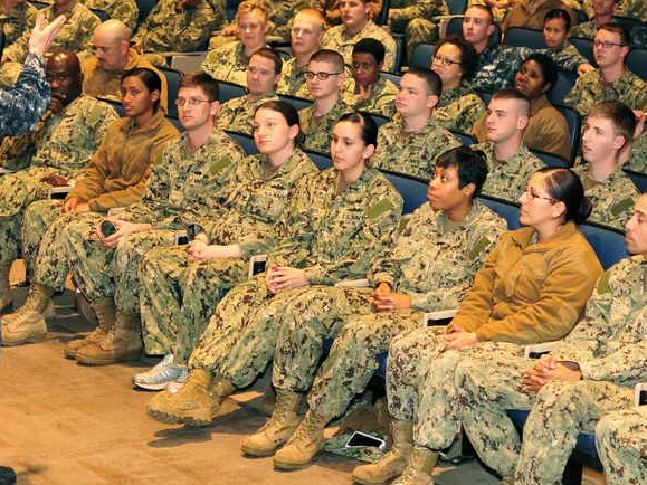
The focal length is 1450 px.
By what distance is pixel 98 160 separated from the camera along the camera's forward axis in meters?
6.42

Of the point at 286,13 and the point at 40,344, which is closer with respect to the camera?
the point at 40,344

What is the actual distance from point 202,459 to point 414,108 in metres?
1.91

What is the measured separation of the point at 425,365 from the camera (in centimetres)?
450

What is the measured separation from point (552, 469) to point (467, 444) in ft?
2.88

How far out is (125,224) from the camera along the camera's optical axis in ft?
19.3

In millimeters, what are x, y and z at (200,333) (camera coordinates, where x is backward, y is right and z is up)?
(-5477, -466, -345)

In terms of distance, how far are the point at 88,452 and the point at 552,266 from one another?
1.63 metres

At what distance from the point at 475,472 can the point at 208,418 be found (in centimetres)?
93

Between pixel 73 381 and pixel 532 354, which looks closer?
pixel 532 354

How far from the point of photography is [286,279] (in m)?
5.12

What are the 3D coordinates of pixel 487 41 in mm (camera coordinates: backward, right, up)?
(-8242, 938, 1145)

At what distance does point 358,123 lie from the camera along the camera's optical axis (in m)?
5.27

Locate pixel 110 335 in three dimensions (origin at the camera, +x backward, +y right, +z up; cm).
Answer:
(-585, -86, -38)

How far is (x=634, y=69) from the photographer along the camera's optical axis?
7974mm

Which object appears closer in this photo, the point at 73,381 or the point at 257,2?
the point at 73,381

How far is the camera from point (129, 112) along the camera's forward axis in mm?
6317

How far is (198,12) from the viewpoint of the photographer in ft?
30.9

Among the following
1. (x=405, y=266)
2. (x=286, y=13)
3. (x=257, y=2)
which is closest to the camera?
(x=405, y=266)

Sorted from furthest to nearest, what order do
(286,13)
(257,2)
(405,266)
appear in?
(286,13) > (257,2) > (405,266)

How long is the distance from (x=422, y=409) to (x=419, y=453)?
5.7 inches

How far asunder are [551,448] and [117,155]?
2908 millimetres

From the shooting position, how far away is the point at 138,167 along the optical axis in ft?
20.7
